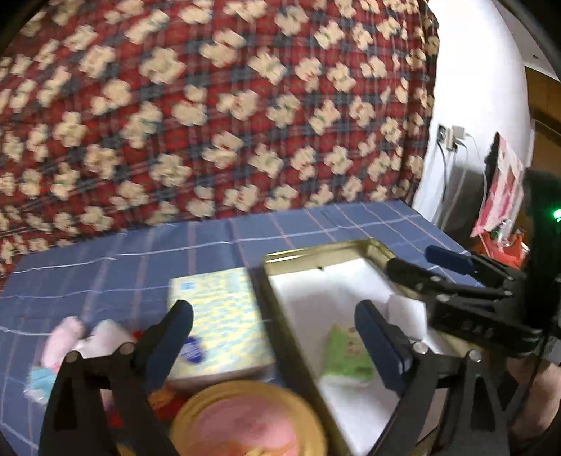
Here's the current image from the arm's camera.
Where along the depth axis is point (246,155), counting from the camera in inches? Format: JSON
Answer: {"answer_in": 16.9}
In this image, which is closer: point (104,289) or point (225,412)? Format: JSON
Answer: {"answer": "point (225,412)"}
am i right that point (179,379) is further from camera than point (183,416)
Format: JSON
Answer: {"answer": true}
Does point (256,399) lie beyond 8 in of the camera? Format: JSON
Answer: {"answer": false}
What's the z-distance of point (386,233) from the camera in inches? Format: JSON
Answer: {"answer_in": 18.3}
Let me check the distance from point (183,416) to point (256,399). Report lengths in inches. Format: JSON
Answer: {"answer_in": 2.3}
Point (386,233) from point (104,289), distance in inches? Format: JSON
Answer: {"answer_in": 22.4}
